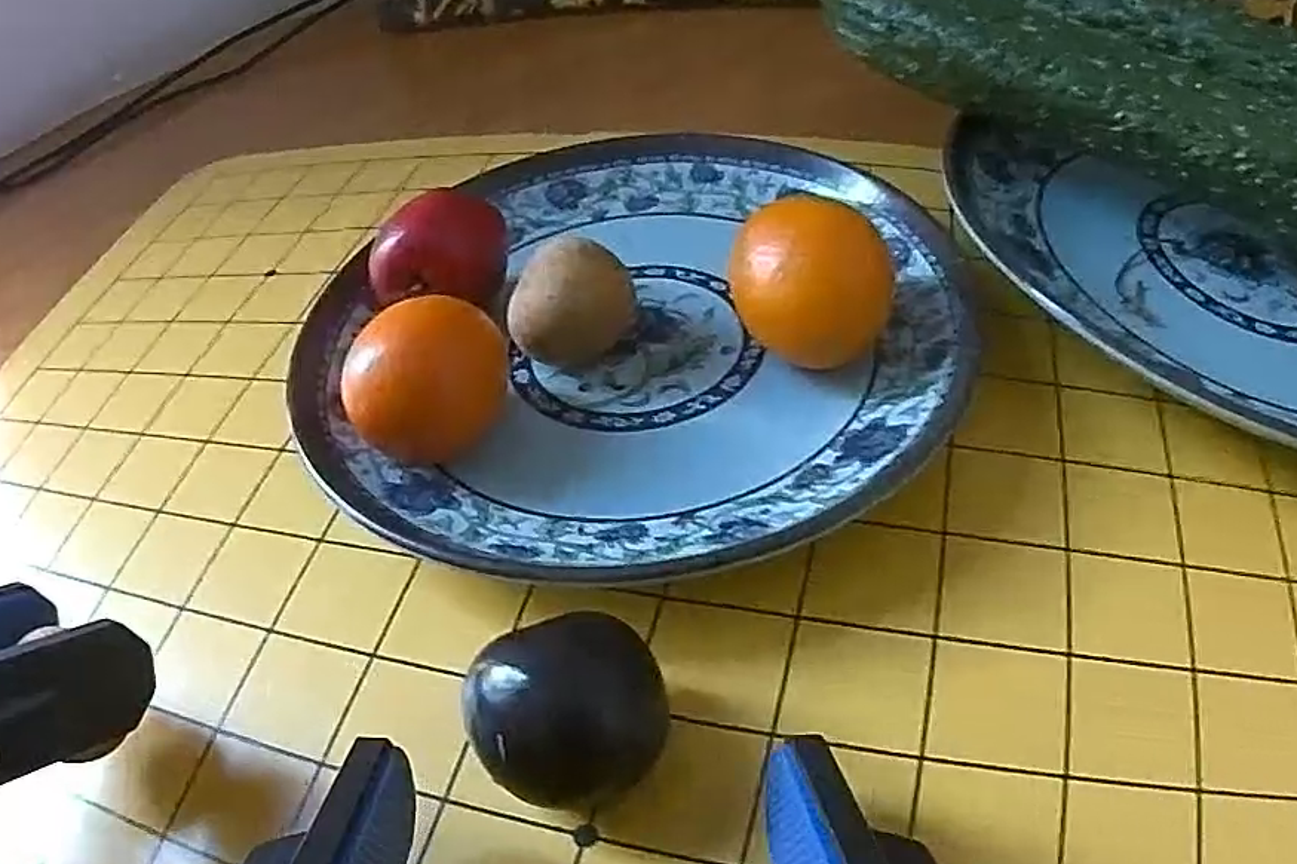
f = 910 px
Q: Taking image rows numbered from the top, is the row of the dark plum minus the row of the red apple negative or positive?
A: positive
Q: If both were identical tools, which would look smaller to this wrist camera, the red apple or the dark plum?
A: the red apple
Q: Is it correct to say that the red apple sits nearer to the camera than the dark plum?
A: no
